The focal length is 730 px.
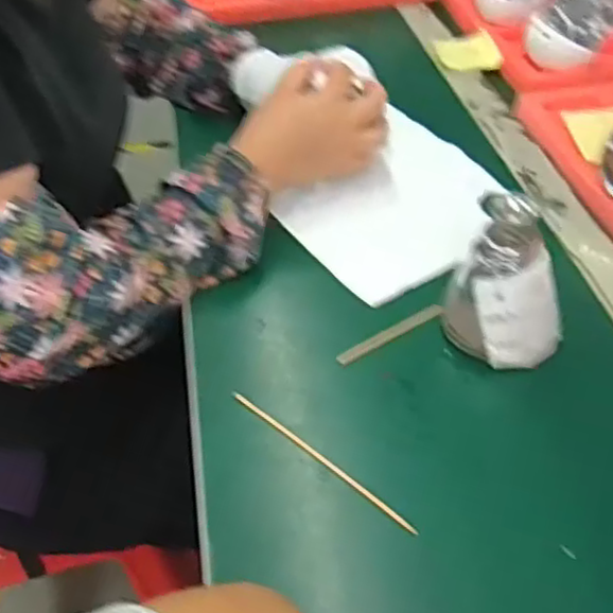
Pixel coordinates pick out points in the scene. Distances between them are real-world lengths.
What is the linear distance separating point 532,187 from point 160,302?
341 mm

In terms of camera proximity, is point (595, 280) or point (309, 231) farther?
point (309, 231)

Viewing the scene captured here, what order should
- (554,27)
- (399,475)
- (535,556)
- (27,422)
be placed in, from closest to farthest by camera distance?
(535,556), (399,475), (27,422), (554,27)

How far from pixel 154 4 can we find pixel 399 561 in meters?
0.605

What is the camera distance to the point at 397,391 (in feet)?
1.709

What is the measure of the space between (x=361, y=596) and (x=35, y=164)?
1.190 feet

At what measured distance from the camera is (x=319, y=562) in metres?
0.523

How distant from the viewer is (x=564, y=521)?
460 millimetres

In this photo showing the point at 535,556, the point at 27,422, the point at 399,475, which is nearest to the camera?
the point at 535,556

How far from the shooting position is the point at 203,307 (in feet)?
1.845

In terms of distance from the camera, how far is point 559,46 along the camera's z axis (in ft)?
2.491

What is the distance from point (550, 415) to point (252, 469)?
8.48 inches

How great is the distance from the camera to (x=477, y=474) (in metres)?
0.491

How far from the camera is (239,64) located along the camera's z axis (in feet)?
2.372

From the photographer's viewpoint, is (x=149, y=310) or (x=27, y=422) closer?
(x=149, y=310)

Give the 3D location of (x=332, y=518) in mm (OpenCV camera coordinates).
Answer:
(19, 151, 525)

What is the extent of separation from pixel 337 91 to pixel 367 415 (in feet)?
0.864

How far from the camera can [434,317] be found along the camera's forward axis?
0.516 m

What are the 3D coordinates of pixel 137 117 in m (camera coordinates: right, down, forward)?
(-0.275, -0.308, 1.193)

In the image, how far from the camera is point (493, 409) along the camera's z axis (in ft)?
1.623

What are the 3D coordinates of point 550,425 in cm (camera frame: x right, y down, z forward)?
(15.9, 7.8, 47.7)

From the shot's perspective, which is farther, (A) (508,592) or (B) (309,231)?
(B) (309,231)

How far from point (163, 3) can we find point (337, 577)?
1.981 feet
